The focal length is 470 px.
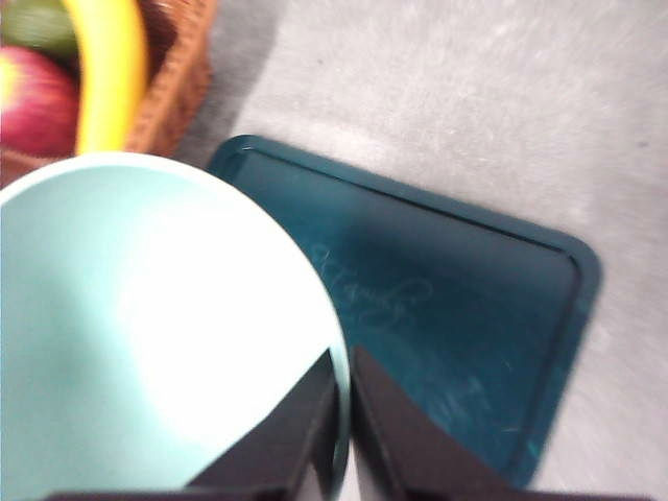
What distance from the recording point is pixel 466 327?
0.285 meters

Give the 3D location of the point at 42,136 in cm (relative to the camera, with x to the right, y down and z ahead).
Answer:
(-20.6, -7.8, 32.4)

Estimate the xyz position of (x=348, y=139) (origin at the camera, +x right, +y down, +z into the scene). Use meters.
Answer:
(0.004, -0.078, 0.334)

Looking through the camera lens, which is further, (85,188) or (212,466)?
(85,188)

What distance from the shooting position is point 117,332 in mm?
155

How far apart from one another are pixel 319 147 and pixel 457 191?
0.102 m

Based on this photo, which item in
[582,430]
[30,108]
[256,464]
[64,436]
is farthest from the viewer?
[30,108]

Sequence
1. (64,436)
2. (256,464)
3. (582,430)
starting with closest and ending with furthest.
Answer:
1. (256,464)
2. (64,436)
3. (582,430)

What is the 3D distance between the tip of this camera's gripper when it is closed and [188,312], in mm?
60

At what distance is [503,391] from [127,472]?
0.203m

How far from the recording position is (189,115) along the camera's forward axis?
353mm

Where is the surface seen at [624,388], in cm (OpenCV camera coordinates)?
(15.8, 7.8, 26.4)

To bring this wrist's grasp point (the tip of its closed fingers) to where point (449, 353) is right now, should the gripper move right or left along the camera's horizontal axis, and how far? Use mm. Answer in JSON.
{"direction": "right", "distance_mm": 63}

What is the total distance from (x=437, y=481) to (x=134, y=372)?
0.397 ft

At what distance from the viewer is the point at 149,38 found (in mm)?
351

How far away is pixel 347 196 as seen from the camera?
0.321m

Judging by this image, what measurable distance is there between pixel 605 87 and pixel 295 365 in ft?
0.940

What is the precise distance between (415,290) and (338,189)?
0.088 m

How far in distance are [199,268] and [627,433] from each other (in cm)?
24.9

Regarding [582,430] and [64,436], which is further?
[582,430]

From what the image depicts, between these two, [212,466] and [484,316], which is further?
[484,316]

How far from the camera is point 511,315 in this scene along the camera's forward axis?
282 mm

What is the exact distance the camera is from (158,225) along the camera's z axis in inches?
5.48

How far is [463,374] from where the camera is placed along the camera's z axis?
279 mm

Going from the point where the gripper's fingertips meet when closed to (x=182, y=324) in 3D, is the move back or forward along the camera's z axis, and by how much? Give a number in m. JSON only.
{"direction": "forward", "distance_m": 0.031}

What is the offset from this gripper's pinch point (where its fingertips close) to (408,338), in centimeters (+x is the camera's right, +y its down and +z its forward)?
(4.0, 2.6, 16.7)

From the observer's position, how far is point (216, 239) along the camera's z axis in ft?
0.465
